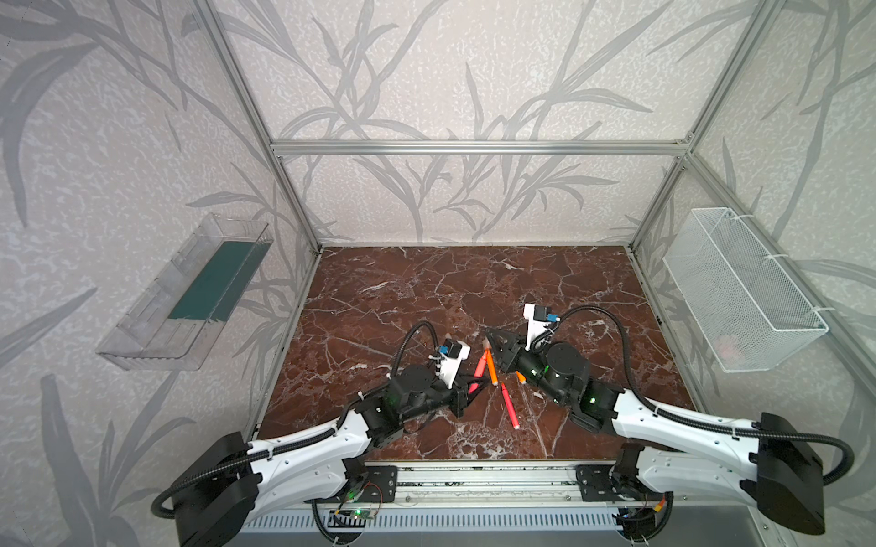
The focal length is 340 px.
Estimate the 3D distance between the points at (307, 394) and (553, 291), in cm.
78.9
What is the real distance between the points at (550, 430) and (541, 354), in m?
0.30
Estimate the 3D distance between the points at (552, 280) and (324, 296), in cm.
76.3
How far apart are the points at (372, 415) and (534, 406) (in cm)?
44.7
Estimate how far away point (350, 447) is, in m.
0.55
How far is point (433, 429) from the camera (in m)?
0.84
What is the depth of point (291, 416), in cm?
85.2
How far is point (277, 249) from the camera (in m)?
1.04
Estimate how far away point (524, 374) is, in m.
0.65
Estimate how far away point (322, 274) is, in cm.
116.0
